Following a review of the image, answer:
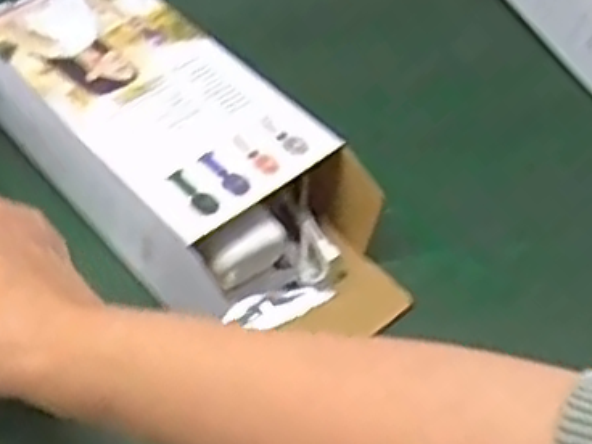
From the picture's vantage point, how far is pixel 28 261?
34.6 cm

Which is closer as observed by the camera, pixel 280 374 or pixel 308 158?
pixel 280 374

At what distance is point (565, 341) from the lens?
1.582 feet

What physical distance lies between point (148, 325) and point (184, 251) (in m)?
0.116

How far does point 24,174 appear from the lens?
506mm

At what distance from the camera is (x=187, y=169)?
1.481 ft

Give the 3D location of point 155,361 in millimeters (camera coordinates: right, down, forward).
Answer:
(-44, 44, 306)

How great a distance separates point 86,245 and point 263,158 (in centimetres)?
10.3

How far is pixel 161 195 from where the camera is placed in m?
0.442

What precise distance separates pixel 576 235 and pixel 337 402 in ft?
0.885

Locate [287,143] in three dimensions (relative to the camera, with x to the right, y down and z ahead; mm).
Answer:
(-5, -37, 467)

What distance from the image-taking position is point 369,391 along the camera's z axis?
28.2 cm

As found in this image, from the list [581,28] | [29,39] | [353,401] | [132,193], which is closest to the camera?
[353,401]

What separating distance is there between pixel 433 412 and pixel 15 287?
0.147 meters

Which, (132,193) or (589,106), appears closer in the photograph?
(132,193)

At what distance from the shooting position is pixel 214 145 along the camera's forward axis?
466 mm

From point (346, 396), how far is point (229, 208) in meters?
0.174

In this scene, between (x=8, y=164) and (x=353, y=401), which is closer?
(x=353, y=401)

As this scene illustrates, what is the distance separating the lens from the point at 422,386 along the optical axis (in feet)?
0.918

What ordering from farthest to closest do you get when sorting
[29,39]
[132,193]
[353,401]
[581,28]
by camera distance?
[581,28] → [29,39] → [132,193] → [353,401]

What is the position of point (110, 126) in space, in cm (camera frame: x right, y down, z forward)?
(-9.0, -4.6, 46.5)

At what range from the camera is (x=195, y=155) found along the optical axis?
460 mm
